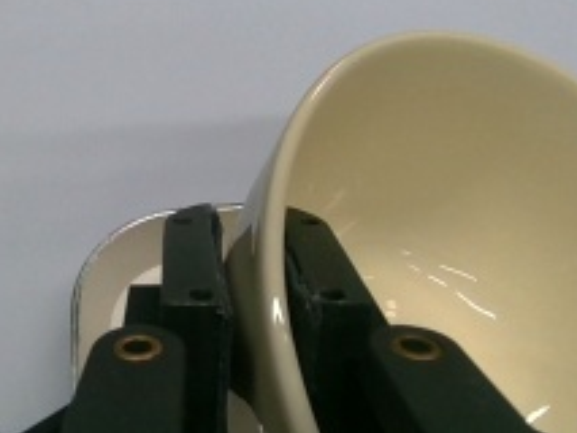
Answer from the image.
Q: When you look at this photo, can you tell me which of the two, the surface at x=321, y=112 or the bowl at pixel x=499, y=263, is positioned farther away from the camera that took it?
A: The bowl at pixel x=499, y=263
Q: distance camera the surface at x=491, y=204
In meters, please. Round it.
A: 0.15 m
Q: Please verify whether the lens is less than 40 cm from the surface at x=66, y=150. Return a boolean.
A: True
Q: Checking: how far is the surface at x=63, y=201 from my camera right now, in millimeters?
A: 188 mm
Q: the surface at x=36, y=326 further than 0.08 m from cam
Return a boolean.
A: True
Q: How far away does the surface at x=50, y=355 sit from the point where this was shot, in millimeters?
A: 158 mm
